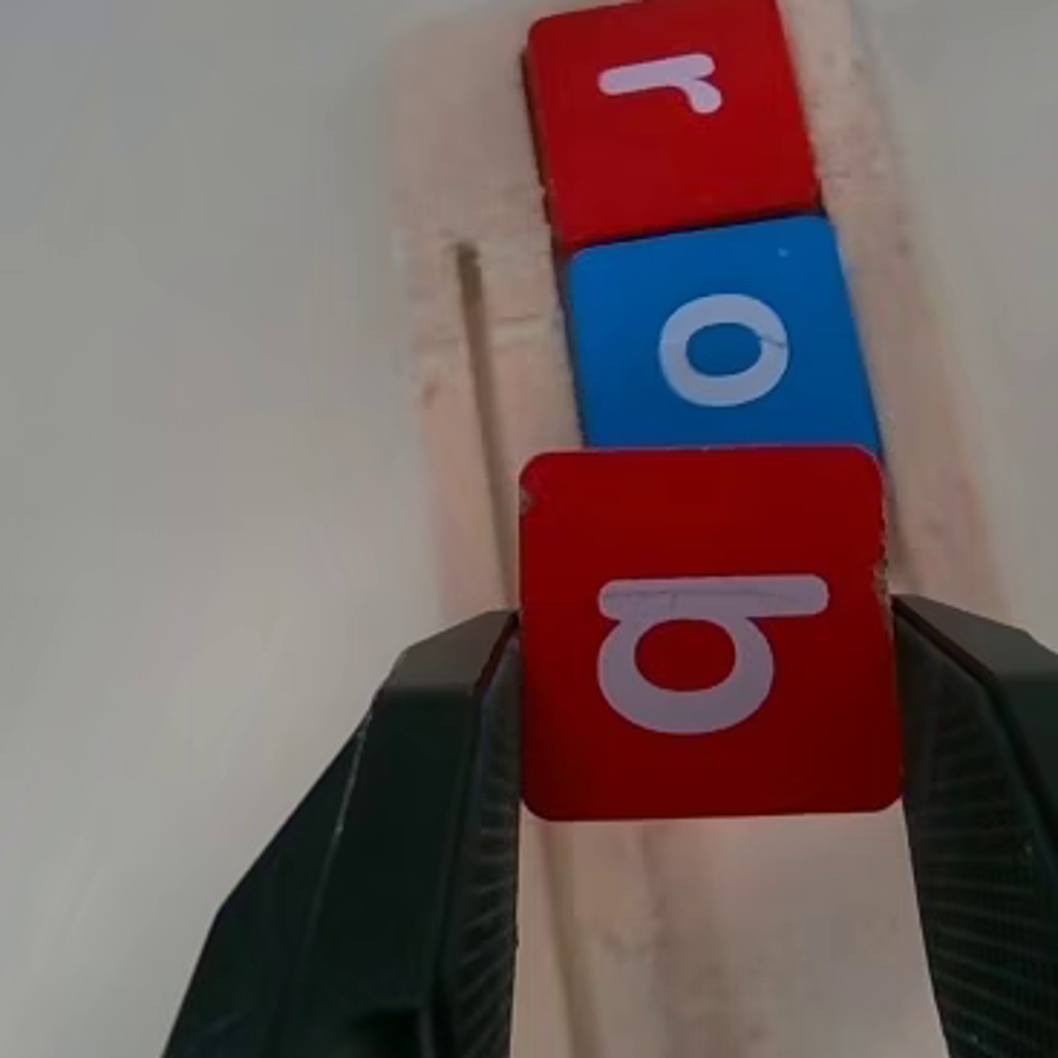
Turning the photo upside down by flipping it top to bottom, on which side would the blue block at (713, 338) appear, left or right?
right
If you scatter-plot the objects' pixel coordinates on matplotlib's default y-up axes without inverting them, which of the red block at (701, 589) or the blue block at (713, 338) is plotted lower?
the blue block
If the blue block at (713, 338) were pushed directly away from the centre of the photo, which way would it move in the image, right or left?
right
